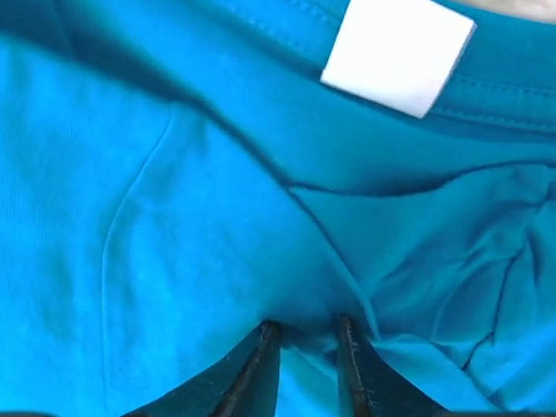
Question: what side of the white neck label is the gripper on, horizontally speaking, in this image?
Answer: left

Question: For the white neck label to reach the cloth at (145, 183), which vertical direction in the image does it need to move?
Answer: down

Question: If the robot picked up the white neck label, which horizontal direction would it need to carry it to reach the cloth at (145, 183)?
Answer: left

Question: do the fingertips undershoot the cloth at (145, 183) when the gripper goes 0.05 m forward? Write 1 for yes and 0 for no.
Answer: 0

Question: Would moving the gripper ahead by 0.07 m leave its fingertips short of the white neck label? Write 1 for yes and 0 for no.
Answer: 0

